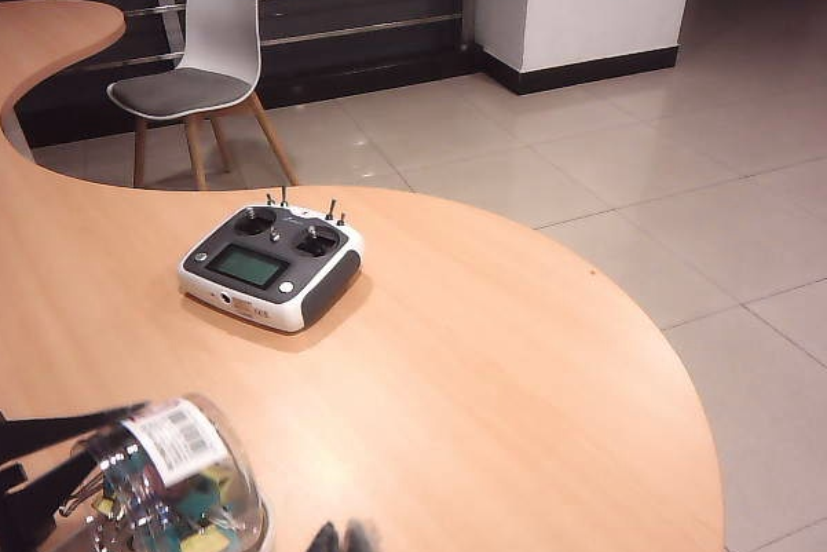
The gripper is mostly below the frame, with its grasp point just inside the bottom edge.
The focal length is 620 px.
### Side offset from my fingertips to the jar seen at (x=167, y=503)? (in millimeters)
left by 114

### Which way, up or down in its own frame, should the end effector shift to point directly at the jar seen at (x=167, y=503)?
down

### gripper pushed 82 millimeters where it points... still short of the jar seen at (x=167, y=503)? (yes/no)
Yes

